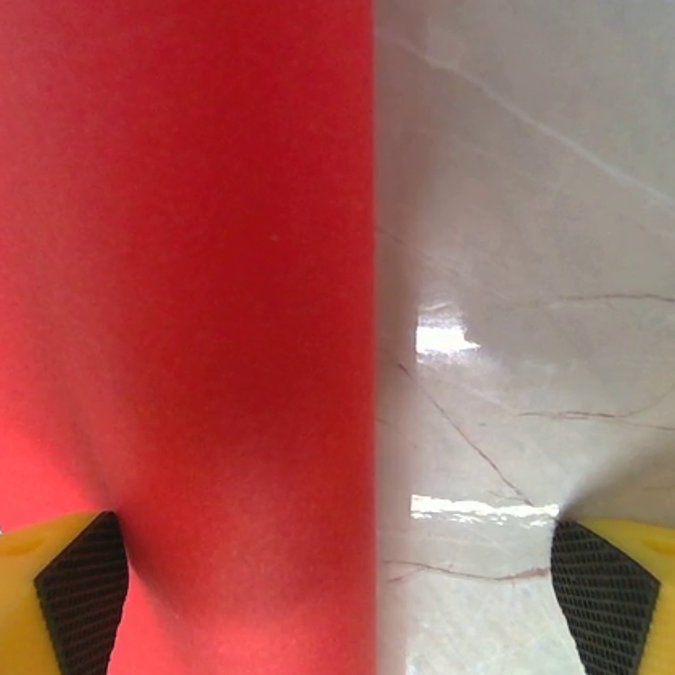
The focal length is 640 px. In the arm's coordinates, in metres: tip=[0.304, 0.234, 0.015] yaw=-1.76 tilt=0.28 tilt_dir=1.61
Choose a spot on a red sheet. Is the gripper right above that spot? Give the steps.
Red sheet: at (102, 120)
Going straight down, the gripper lands at: (351, 526)
Error right in the picture ≈ -0.029 m
Error up in the picture ≈ 0.059 m
Picture right, in the arm's axes = (cos(yaw), sin(yaw)) = (cos(-1.76), sin(-1.76)) = (-0.188, -0.982)
Picture up, in the arm's axes = (-sin(yaw), cos(yaw)) = (0.982, -0.188)
Move = error right × picture right + error up × picture up = -0.029 × (-0.188, -0.982) + 0.059 × (0.982, -0.188) = (0.063, 0.017) m
Goal = tip + move = (0.304, 0.234) + (0.063, 0.017) = (0.367, 0.251) m
Distance to move = √(0.063² + 0.017²) = 0.065 m
Lined up (within 0.02 m)? 0.065 ≥ 0.02, so no
